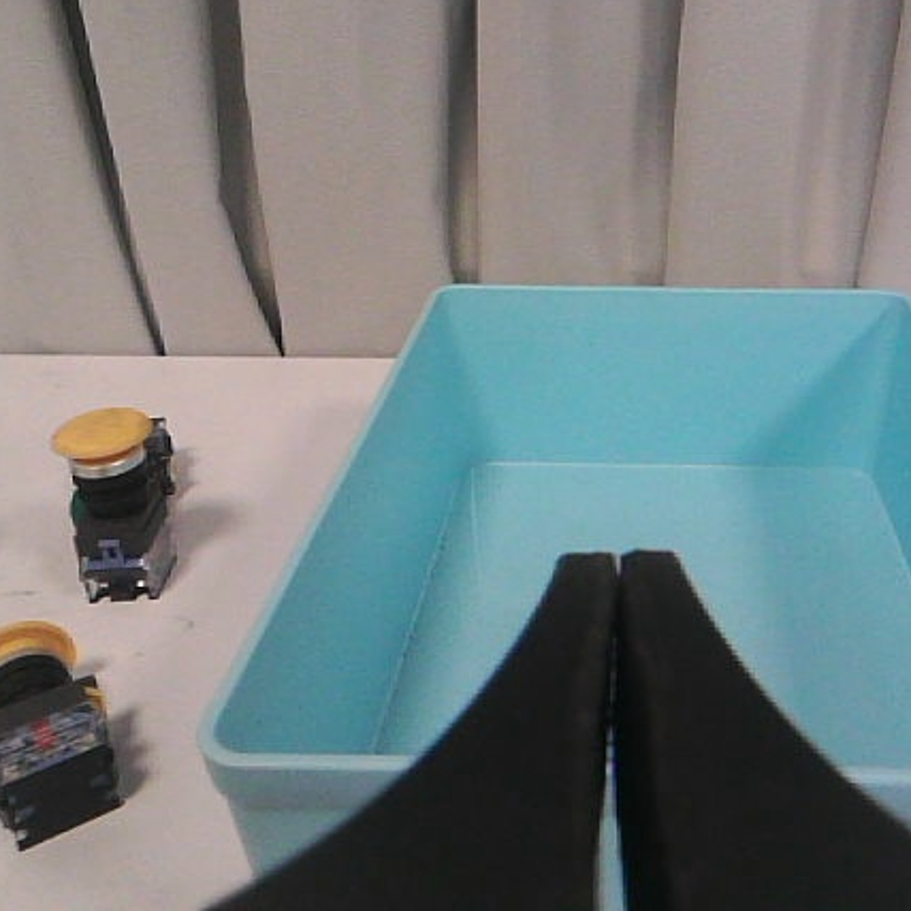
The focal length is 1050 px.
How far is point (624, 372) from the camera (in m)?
0.54
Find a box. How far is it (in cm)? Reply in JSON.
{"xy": [790, 440], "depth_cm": 56.2}
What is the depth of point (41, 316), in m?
0.68
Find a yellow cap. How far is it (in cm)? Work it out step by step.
Location: (99, 436)
Opposite edges: (54, 435), (150, 435)
Apparent span = 150 - 54 = 96 px
Physical span: about 3.9 cm
Depth = focal length * physical span / apparent span = 1050 * 3.9 / 96 = 42.7 cm
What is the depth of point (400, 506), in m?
0.43
